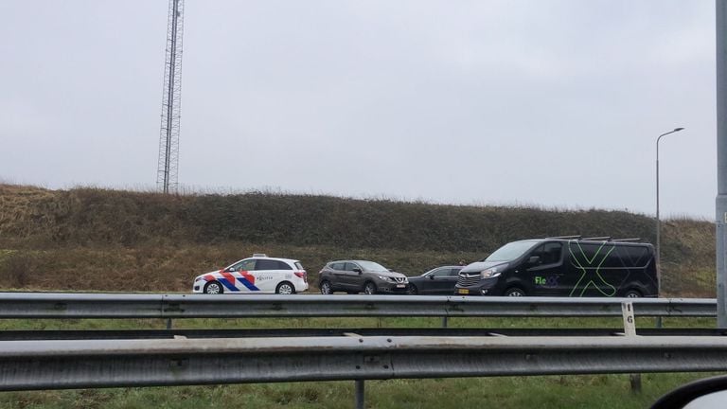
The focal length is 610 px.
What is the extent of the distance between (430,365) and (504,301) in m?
5.96

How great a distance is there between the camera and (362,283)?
78.4 ft

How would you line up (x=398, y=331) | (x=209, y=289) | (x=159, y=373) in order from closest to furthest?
(x=159, y=373)
(x=398, y=331)
(x=209, y=289)

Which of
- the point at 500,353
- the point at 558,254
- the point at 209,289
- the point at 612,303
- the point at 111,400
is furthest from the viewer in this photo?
the point at 209,289

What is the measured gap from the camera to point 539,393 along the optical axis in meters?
6.05

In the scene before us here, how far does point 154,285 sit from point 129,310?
23.3m

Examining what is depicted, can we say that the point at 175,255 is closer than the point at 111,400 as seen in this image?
No

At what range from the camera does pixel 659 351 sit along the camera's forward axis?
489 centimetres

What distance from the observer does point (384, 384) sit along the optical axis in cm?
623

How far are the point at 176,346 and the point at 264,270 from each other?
18997mm

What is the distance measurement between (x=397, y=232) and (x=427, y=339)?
38948mm

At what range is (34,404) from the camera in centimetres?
513

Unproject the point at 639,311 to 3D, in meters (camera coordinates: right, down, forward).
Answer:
(4.99, 1.93, 11.02)

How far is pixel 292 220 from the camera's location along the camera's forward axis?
42.1 metres

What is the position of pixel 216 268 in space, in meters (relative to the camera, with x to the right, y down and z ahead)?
(-8.18, 3.55, 33.88)

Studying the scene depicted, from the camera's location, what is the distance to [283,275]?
22.6 metres

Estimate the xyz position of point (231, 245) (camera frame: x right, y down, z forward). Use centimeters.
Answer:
(-824, 257, 3803)

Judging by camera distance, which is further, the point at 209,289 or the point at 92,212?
the point at 92,212

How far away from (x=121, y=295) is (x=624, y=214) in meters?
48.5

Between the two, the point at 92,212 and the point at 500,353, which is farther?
the point at 92,212

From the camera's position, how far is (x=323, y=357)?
4.16 meters

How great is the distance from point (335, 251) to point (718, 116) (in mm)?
30708

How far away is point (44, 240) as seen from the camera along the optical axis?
35281mm
